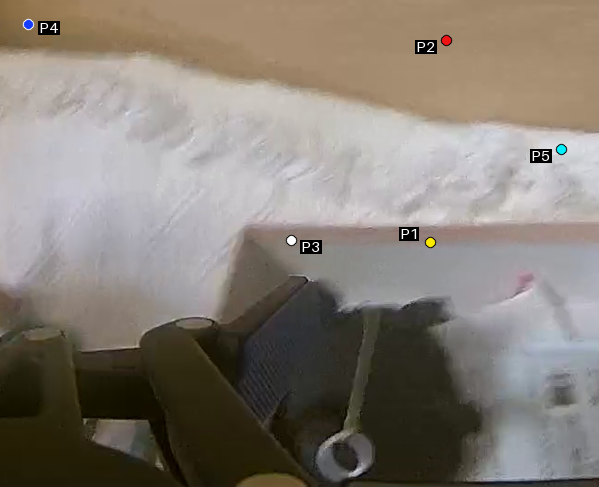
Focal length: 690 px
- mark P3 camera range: 35.2 centimetres
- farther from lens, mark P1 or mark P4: mark P4
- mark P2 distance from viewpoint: 36.1 centimetres
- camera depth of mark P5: 36.0 centimetres
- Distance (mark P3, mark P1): 7.0 centimetres
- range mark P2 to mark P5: 9.0 centimetres
